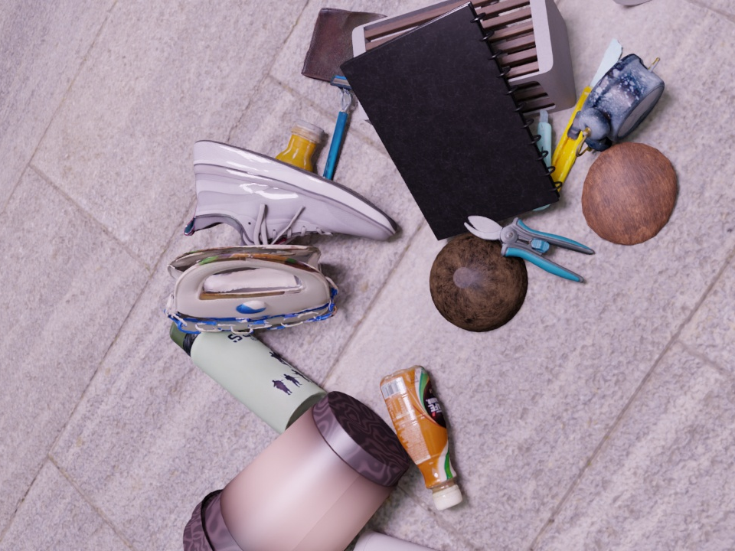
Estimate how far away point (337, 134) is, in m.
0.916
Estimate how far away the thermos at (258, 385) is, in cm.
91.8
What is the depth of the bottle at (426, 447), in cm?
82.6
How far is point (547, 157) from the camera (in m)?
0.810
